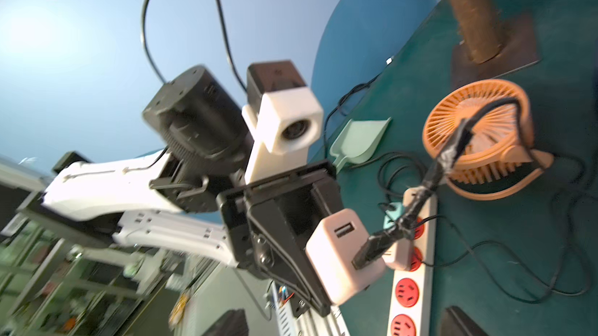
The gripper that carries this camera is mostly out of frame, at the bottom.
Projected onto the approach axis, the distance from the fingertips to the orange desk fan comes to 24.1 cm.
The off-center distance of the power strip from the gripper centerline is 10.1 cm to the right.
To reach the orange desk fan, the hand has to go right.
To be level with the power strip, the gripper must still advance 18.4 cm.
